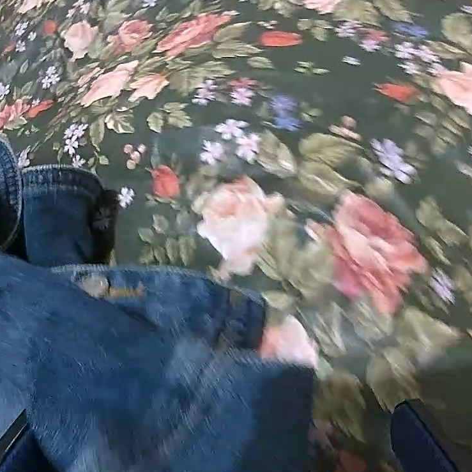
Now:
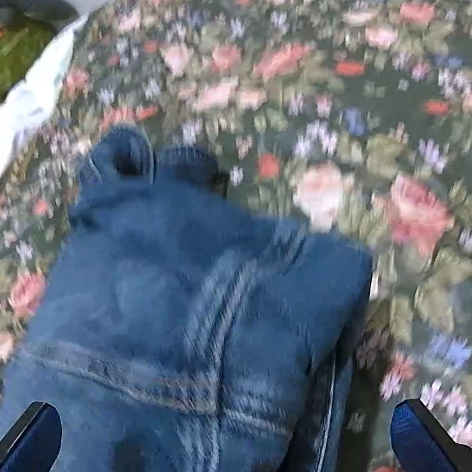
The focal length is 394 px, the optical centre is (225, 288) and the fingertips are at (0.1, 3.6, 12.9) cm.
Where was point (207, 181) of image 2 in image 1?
[85, 211]
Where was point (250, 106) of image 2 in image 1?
[145, 96]
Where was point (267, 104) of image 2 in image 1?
[167, 92]
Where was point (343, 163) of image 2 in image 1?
[268, 175]
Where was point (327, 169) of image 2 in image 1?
[244, 186]
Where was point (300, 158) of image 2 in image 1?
[207, 169]
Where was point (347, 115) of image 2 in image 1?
[274, 105]
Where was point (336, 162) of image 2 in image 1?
[258, 174]
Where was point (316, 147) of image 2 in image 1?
[229, 153]
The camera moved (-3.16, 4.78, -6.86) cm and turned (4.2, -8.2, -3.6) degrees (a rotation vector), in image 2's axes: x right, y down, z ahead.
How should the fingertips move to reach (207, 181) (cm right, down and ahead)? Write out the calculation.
In image 1: (85, 211)
Lens distortion: too large to triangulate
Depth by eye ≈ 28.9 cm
Right of the camera ≈ -1.3 cm
Down from the camera ≈ -8.1 cm
Offset = (right, down, depth) − fingertips = (-1.3, -8.1, 28.9) − (0.1, 3.6, 12.9) = (-1.4, -11.7, 16.0) cm
Would the fingertips close on that exact spot? no
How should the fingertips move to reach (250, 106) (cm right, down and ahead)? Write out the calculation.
In image 1: (145, 96)
Lens distortion: too large to triangulate
Depth by eye ≈ 31.3 cm
Right of the camera ≈ 2.1 cm
Down from the camera ≈ -15.7 cm
Offset = (right, down, depth) − fingertips = (2.1, -15.7, 31.3) − (0.1, 3.6, 12.9) = (2.0, -19.3, 18.4) cm
Would the fingertips close on that exact spot? no
